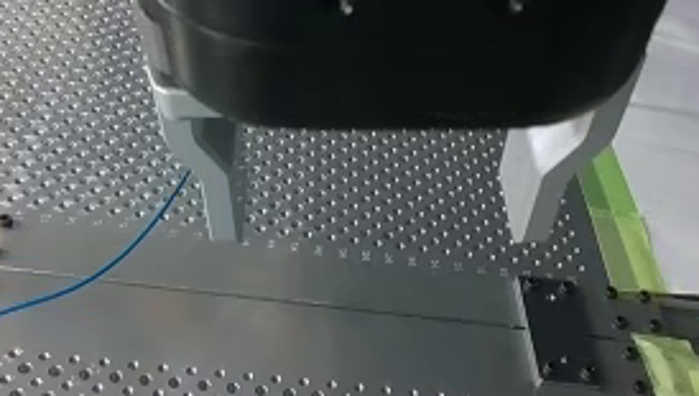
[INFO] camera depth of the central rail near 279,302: 59.5 cm
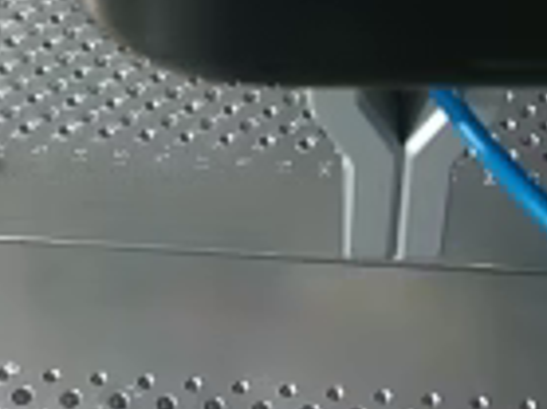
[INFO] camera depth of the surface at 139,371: 50.6 cm
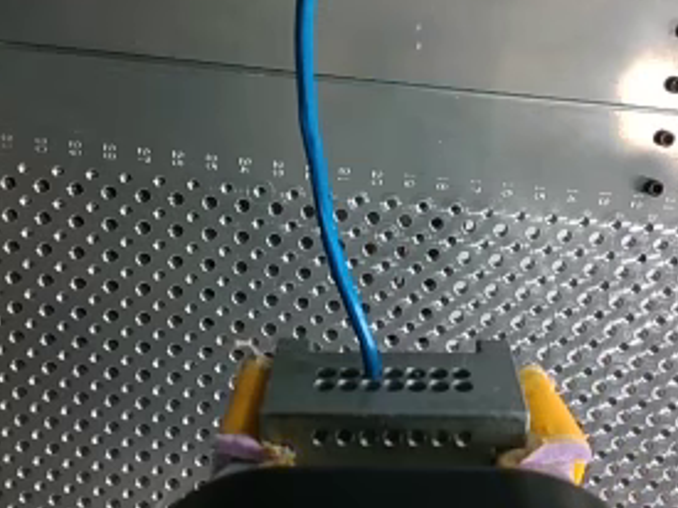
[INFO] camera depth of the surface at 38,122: 45.1 cm
